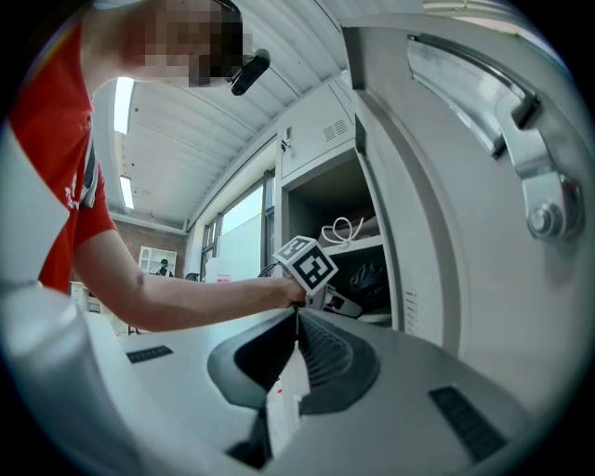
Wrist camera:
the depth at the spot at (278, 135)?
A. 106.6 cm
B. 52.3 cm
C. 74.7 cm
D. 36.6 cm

B

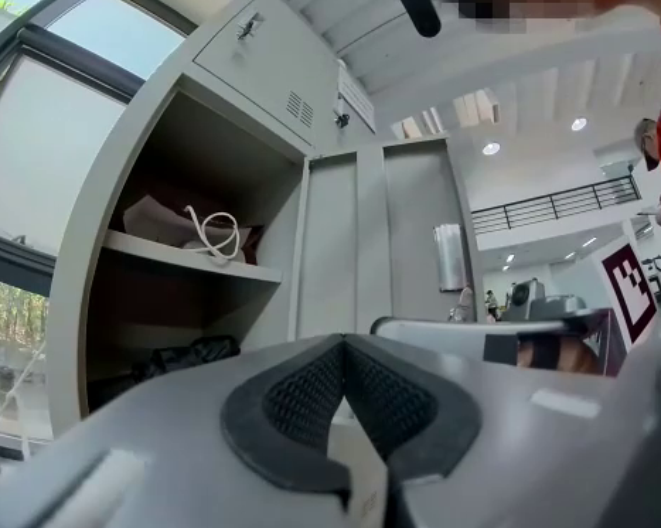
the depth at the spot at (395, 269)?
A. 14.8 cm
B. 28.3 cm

B

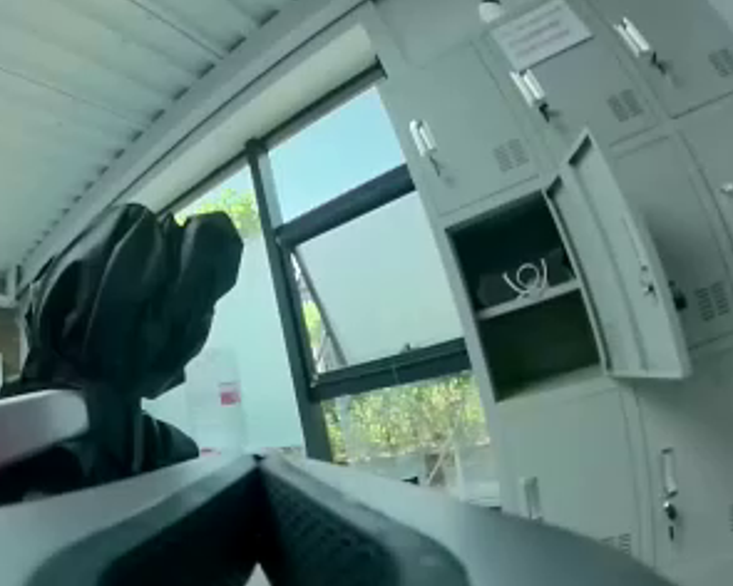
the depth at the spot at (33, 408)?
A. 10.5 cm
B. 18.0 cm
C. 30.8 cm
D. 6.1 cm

A

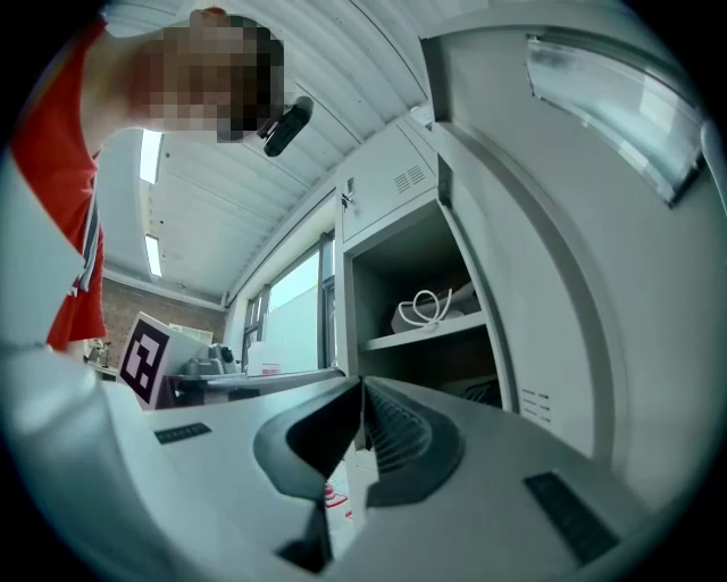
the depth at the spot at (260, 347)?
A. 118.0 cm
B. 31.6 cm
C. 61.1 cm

A

